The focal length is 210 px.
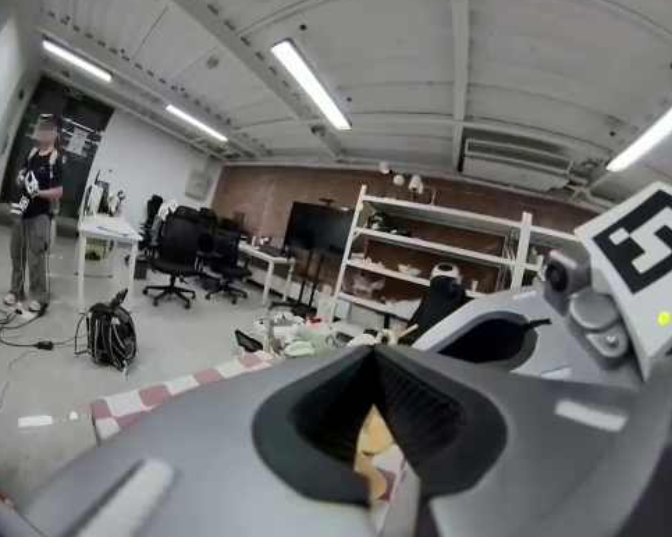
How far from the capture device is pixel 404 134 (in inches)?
93.68

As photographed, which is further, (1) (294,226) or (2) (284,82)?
(1) (294,226)

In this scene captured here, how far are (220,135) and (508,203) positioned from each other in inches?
187.88

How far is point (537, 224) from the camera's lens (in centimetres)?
201.7

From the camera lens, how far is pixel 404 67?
1.320m

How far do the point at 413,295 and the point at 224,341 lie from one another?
2.251 meters

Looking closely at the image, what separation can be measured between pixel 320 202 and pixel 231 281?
1.948 metres

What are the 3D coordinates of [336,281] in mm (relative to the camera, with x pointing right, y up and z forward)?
(-2, -209, 3320)

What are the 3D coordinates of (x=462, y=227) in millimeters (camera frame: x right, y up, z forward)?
(1699, 535, 2479)

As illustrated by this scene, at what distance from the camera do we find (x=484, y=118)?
1560 mm

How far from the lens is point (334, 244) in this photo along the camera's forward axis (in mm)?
3046

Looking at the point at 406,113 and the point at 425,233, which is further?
the point at 425,233

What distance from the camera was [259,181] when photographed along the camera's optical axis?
14.166 feet

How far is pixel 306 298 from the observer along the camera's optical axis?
11.378 ft

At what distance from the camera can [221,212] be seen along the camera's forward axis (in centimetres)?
488.3

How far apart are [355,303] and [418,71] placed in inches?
114.54

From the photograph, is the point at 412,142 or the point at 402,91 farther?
the point at 412,142
